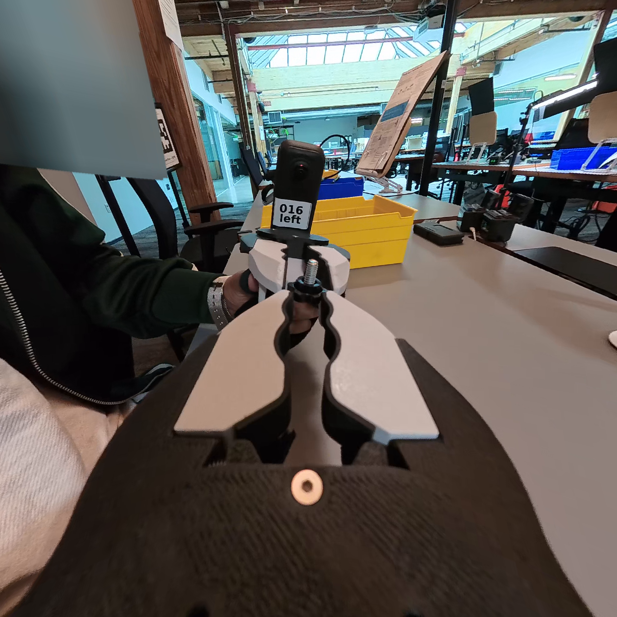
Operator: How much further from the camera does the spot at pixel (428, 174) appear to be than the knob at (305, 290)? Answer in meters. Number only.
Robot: 1.352
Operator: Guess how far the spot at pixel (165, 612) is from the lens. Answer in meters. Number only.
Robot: 0.037
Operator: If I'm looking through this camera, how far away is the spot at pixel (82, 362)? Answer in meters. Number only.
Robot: 0.294
